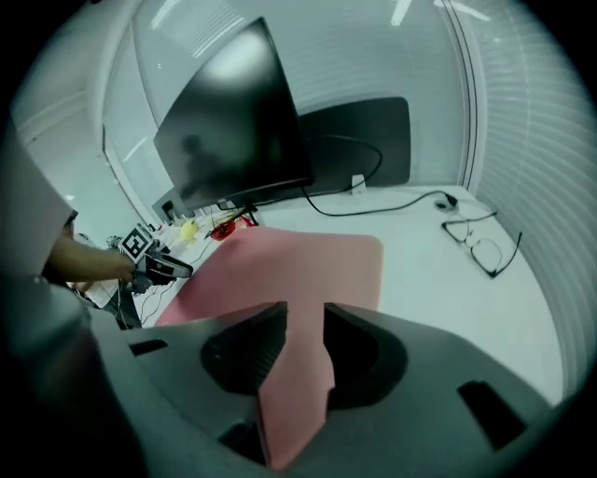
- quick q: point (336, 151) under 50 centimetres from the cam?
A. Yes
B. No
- A
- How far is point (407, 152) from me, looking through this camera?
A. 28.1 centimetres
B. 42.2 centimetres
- A
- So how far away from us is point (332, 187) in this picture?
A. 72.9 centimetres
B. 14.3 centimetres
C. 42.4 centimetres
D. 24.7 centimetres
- C
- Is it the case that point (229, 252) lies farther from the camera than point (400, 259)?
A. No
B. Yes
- B
